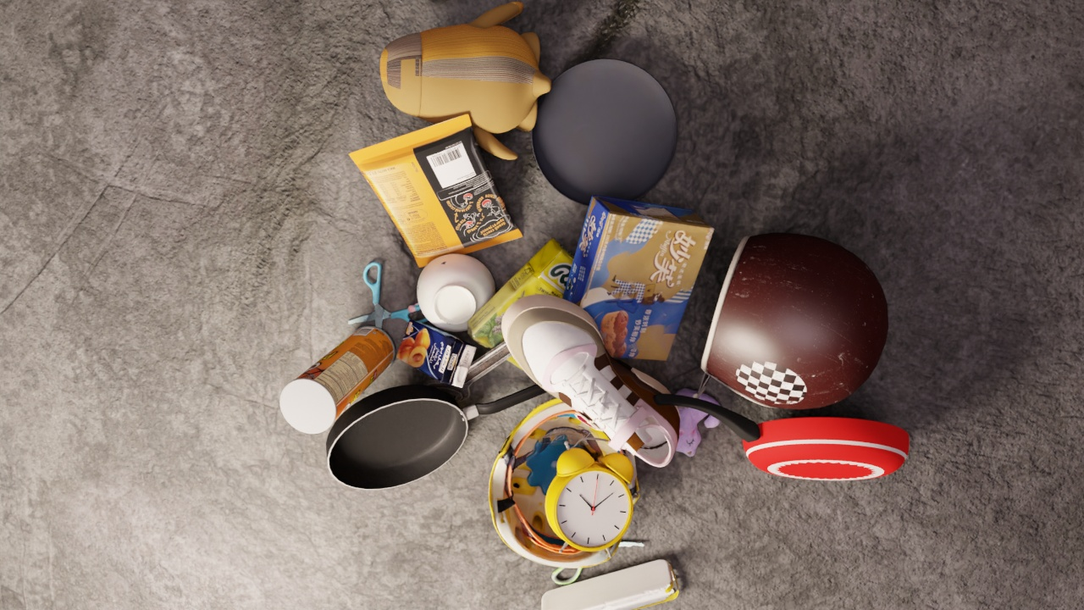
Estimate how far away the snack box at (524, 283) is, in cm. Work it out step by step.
Edges: (478, 344), (570, 254)
Actual span across the line of sight ≈ 18.0 cm
Span in the image = √((570 - 478)² + (344 - 254)²) = 129 px
Focal length ≈ 780 px
Distance = focal length × actual span / span in the image = 780 × 18.0 / 129 = 108.8 cm
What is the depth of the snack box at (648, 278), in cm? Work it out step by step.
Edges: (658, 205), (612, 356)
Actual span across the line of sight ≈ 21.1 cm
Span in the image = √((658 - 612)² + (356 - 205)²) = 158 px
Distance = focal length × actual span / span in the image = 780 × 21.1 / 158 = 104.2 cm
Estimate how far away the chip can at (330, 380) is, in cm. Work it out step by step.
Edges: (287, 422), (391, 339)
Actual span across the line of sight ≈ 18.3 cm
Span in the image = √((391 - 287)² + (422 - 339)²) = 133 px
Distance = focal length × actual span / span in the image = 780 × 18.3 / 133 = 107.3 cm
